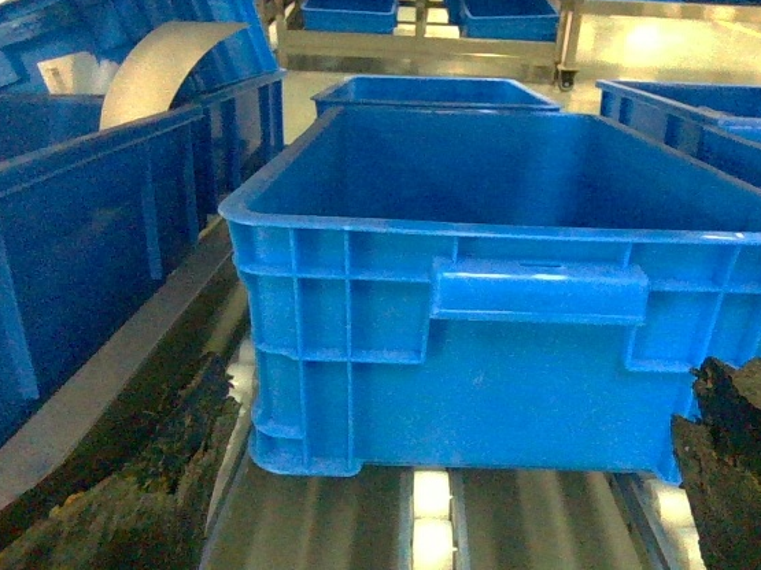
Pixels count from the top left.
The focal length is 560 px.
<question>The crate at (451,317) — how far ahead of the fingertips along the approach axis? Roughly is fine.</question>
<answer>14 centimeters.</answer>
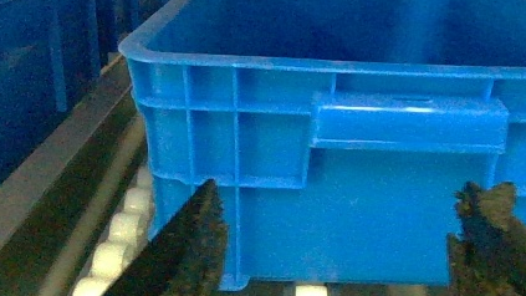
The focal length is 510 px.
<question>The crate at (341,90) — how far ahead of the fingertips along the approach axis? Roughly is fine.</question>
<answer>16 centimeters.</answer>
